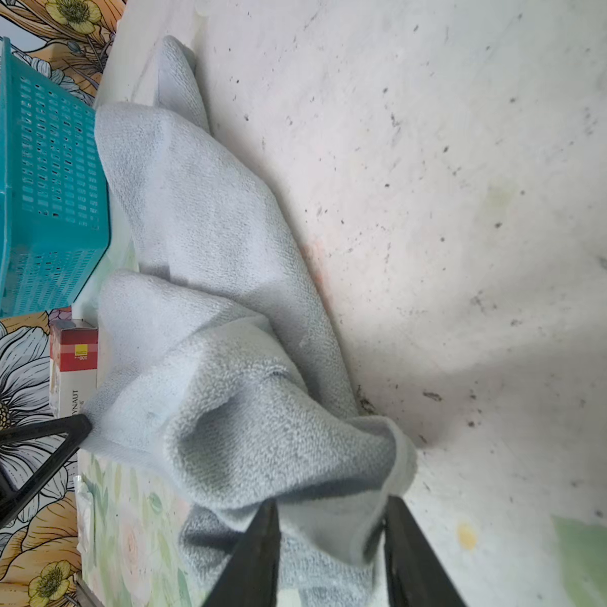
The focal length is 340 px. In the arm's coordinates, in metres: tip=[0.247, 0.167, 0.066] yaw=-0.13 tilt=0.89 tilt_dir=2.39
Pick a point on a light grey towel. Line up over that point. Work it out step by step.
Light grey towel: at (220, 403)
Spot straight below the gripper: (430, 457)
Error right in the picture ≈ -0.058 m
Error up in the picture ≈ 0.020 m
Picture right, in the arm's axes = (cos(yaw), sin(yaw)) = (cos(-0.13), sin(-0.13)) = (0.992, -0.130)
Picture up, in the arm's axes = (-sin(yaw), cos(yaw)) = (0.130, 0.992)
Move = error right × picture right + error up × picture up = -0.058 × (0.992, -0.130) + 0.020 × (0.130, 0.992) = (-0.055, 0.027) m
Goal = tip + move = (0.247, 0.167) + (-0.055, 0.027) = (0.192, 0.194) m
Distance to move = √((-0.055)² + 0.027²) = 0.061 m
Already lined up (within 0.02 m)? 0.061 ≥ 0.02, so no
